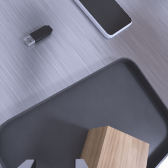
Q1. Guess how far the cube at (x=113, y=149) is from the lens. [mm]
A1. 164

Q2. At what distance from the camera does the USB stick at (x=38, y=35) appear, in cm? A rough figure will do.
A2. 23

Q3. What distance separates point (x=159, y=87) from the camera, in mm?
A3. 290

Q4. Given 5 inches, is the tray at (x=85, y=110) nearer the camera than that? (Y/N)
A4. N.

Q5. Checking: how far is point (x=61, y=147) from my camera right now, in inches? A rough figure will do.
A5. 8

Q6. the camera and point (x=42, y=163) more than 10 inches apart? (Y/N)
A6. N.

